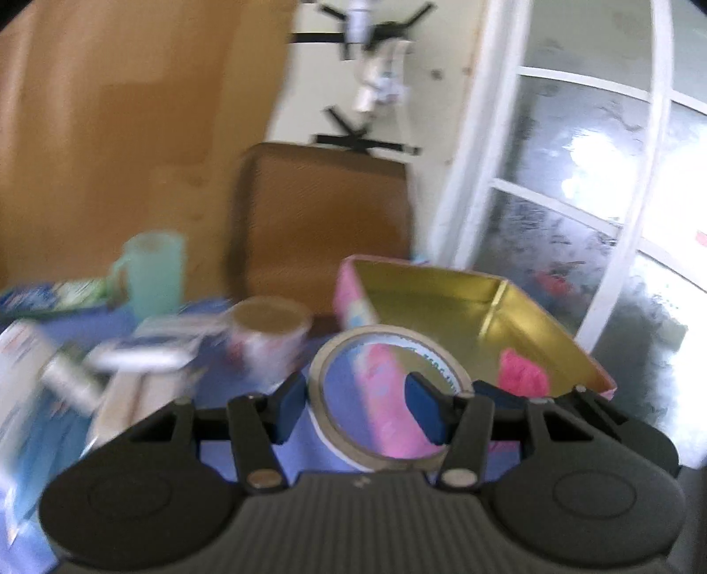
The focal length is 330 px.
<question>So how far away from us is the mint-green mug in this picture in centimeters?</question>
<answer>33.8 cm</answer>
<question>what is distance of the spot at pixel (x=180, y=73) to the camera
Give it in centimeters.</question>
<answer>30.2 cm</answer>
<question>From this vantage point, how far off is the spot at pixel (x=581, y=396) in centimeters?</question>
<answer>15.5 cm</answer>
